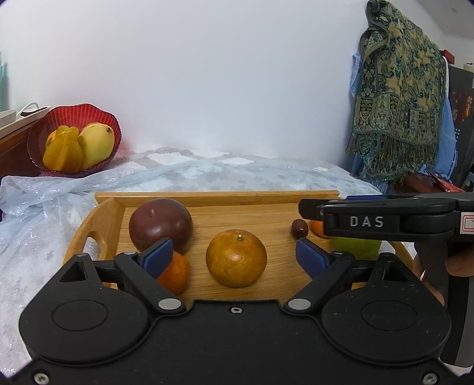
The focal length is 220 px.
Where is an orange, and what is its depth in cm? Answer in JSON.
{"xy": [236, 256], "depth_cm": 17.5}
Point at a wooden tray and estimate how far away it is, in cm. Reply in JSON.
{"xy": [267, 214], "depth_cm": 30.6}
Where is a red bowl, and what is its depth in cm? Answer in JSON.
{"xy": [79, 115], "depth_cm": 41.9}
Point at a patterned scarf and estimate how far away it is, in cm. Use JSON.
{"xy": [400, 92], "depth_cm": 54.9}
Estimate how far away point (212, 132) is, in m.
0.603
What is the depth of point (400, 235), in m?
0.095
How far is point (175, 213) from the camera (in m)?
0.208
